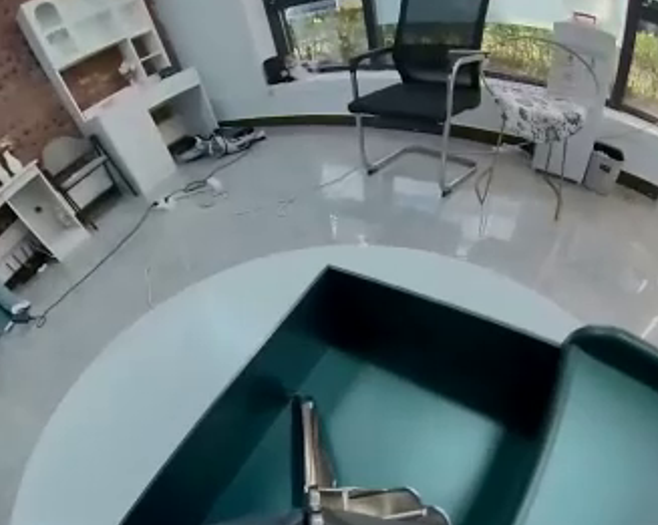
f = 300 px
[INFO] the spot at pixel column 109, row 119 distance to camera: 2.09 m
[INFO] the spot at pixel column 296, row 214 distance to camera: 1.65 m
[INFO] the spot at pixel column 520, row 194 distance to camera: 1.50 m
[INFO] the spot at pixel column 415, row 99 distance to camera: 1.44 m
